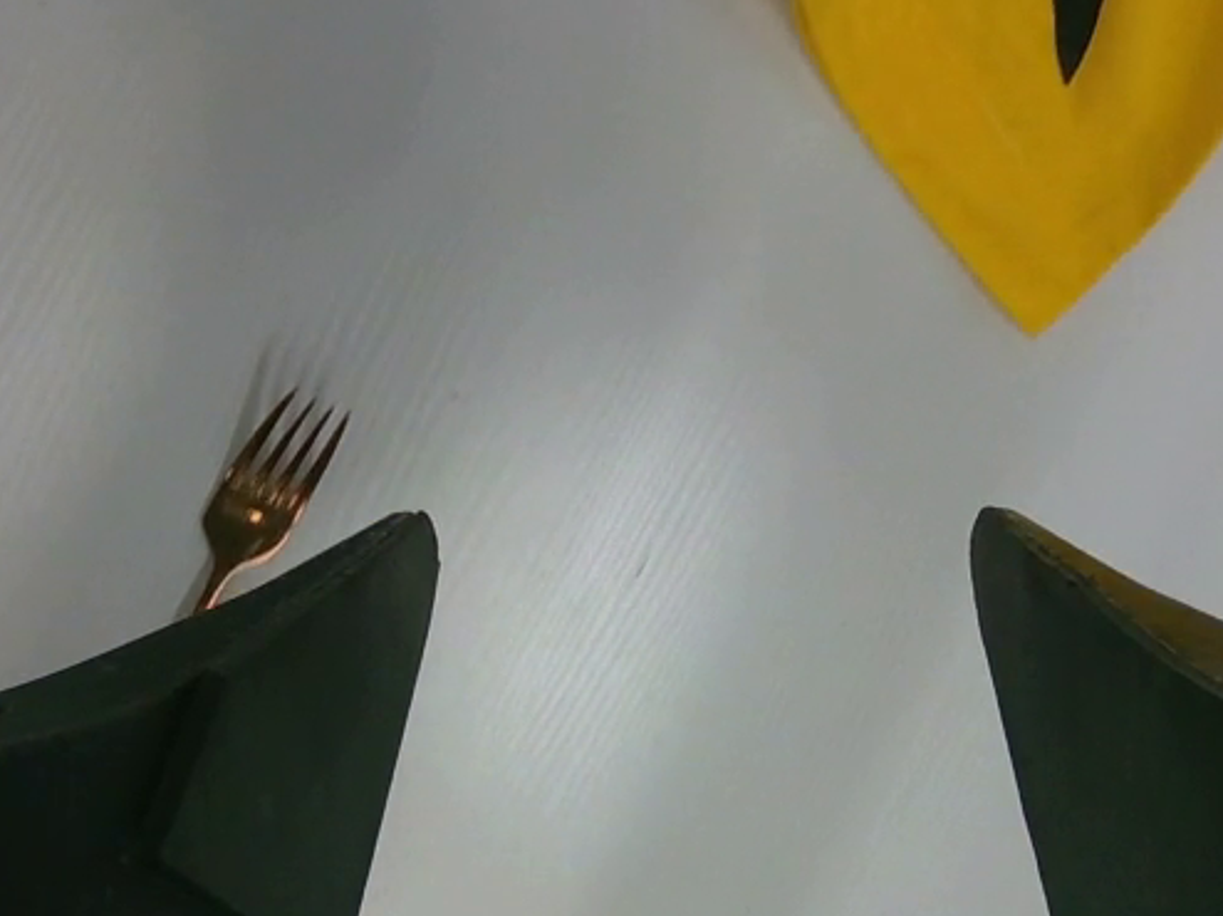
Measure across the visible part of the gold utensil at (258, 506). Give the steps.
Real size ≈ 2.4 cm
Opposite edges: (218, 484), (293, 526)
Apparent size = √((293 - 218)² + (526 - 484)²) = 86 px
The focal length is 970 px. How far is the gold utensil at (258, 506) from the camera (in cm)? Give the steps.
Depth = focal length × real size / apparent size = 970 × 2.4 / 86 = 27.1 cm
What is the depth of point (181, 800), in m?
0.079
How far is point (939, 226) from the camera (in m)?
0.332
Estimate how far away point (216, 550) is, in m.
0.277
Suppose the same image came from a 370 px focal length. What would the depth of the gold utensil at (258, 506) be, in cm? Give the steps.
Depth = focal length × real size / apparent size = 370 × 2.4 / 86 = 10.3 cm
